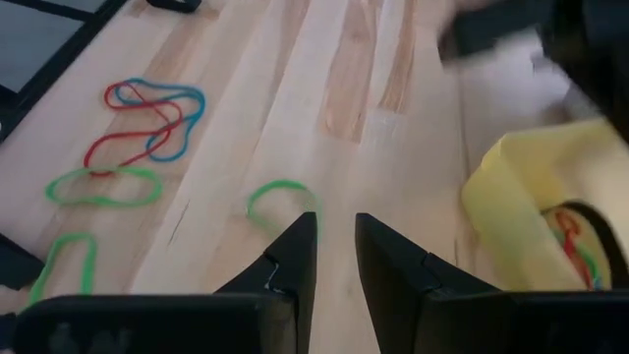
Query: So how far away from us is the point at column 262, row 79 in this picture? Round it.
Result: 0.31 metres
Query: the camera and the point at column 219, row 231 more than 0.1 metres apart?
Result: yes
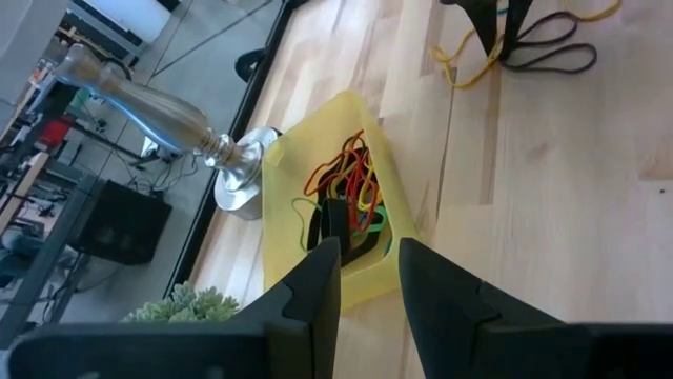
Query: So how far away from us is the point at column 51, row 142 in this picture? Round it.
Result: 3.49 metres
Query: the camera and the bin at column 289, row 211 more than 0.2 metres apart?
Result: yes
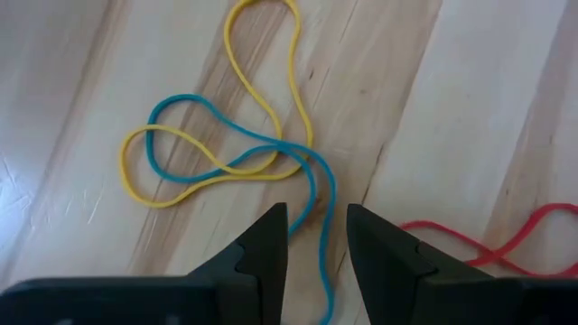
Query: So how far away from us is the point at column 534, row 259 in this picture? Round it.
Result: 0.11 metres
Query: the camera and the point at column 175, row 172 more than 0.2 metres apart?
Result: no
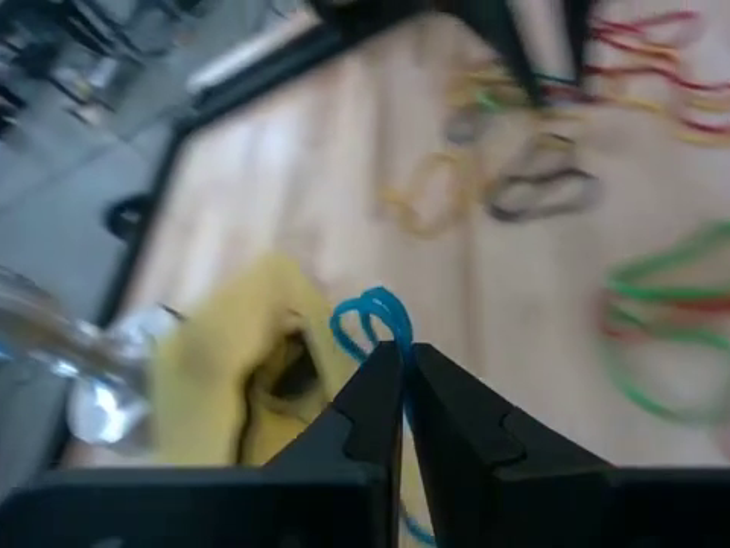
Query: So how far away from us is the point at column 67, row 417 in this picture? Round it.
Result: 0.47 metres
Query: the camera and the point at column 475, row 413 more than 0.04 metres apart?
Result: yes
